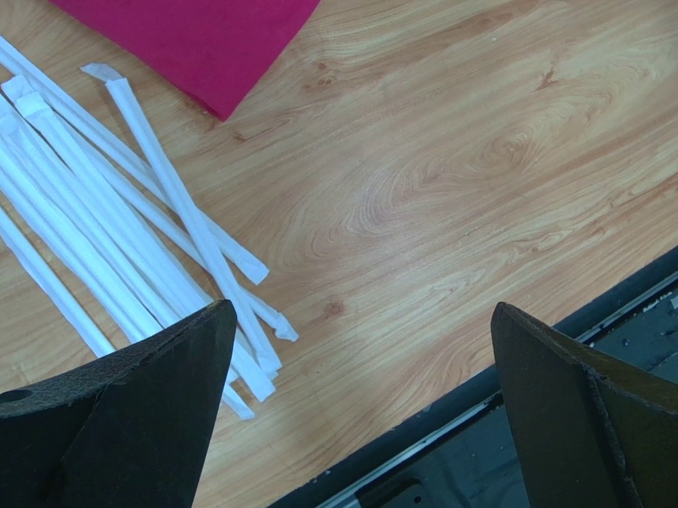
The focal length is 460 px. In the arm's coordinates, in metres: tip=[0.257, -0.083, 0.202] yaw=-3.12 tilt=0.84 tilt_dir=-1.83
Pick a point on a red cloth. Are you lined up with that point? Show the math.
Red cloth: at (209, 41)
Spot straight below the gripper: (284, 263)
Error right in the picture ~ -0.051 m
Error up in the picture ~ 0.143 m
Picture right, in the arm's axes = (cos(yaw), sin(yaw)) = (cos(-3.12), sin(-3.12)) = (-1.000, -0.022)
Picture up, in the arm's axes = (-sin(yaw), cos(yaw)) = (0.022, -1.000)
Move = error right * picture right + error up * picture up = -0.051 * (-1.000, -0.022) + 0.143 * (0.022, -1.000) = (0.054, -0.142) m
New position = tip + move = (0.257, -0.083) + (0.054, -0.142) = (0.311, -0.225) m
Length of the move = sqrt(0.054**2 + (-0.142)**2) = 0.152 m
Lined up (within 0.02 m)? 0.152 >= 0.02, so no
